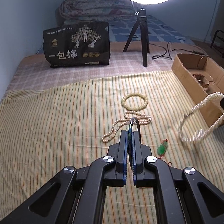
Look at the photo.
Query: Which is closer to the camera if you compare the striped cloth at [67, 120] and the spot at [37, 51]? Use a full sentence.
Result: Of the two, the striped cloth at [67, 120] and the spot at [37, 51], the one nearest the camera is the striped cloth at [67, 120].
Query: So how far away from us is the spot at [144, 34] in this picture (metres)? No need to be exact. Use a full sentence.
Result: The depth of the spot at [144, 34] is 0.35 metres.
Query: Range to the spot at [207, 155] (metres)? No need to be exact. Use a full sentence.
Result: In this image, the depth of the spot at [207, 155] is roughly 0.20 metres.
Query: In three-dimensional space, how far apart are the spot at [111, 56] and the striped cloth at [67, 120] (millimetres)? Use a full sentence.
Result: In the real scene, the spot at [111, 56] and the striped cloth at [67, 120] are separated by 303 millimetres, point to point.
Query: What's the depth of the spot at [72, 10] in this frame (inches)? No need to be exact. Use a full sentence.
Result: The range from the camera to the spot at [72, 10] is 30 inches.
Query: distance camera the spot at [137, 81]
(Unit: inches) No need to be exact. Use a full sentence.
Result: From the lens, the spot at [137, 81] is about 14 inches away.
